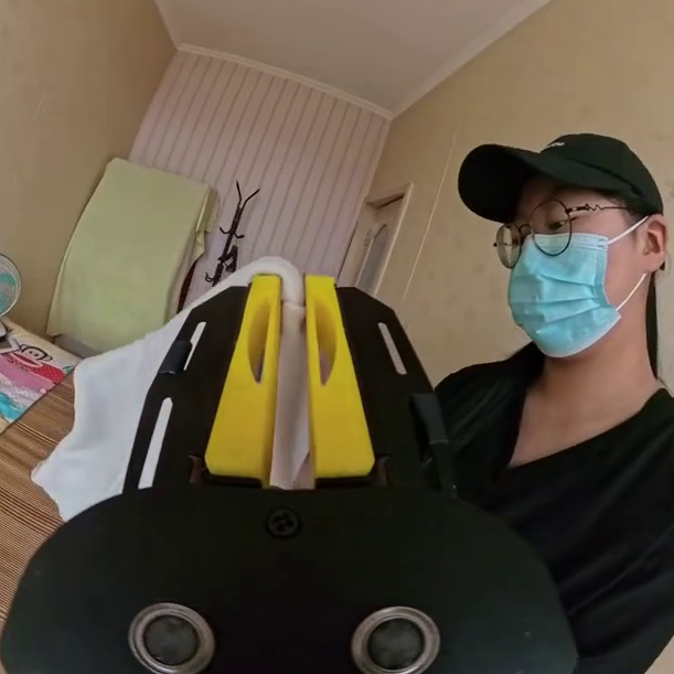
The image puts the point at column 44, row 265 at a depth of 4.5 feet.
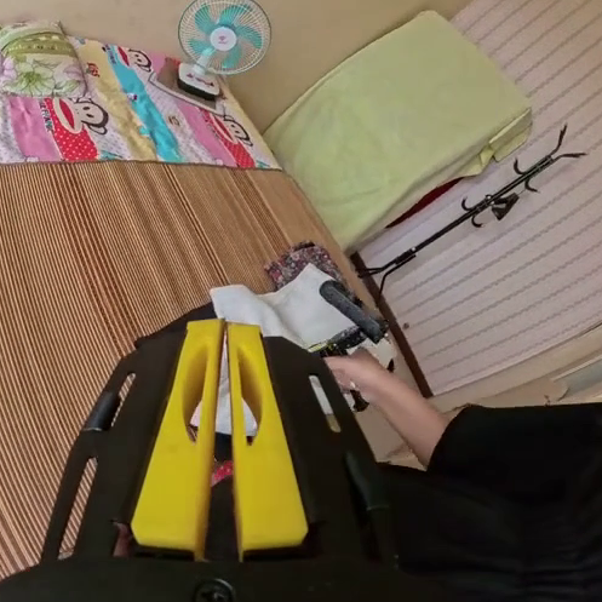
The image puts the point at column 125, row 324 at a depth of 1.9 feet.
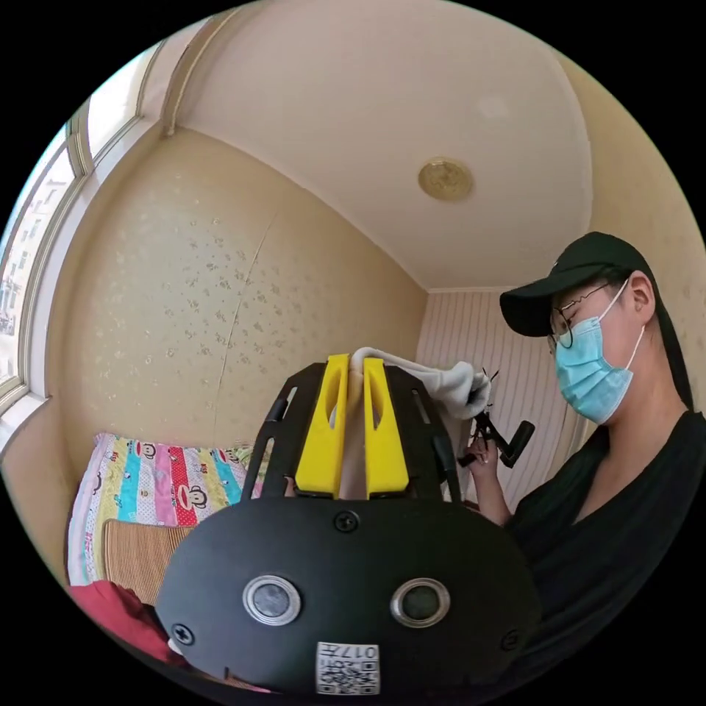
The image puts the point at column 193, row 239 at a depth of 3.2 feet.
